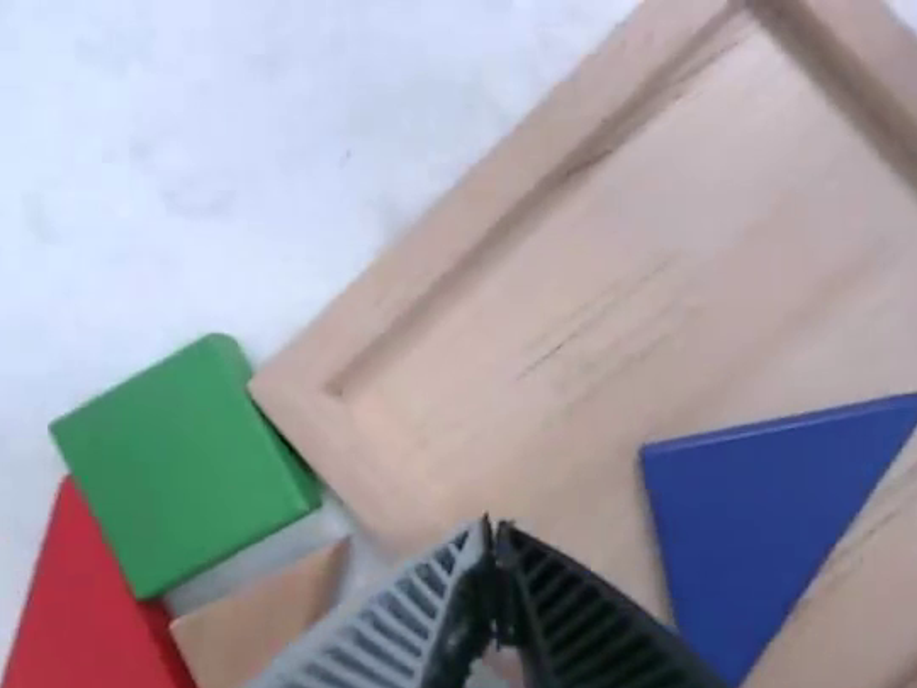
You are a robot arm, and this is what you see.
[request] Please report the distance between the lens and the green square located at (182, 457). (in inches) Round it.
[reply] 5
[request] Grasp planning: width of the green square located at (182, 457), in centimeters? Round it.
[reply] 3
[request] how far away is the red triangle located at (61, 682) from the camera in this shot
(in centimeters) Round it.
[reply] 13
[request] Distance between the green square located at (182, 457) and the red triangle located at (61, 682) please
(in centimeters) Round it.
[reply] 5
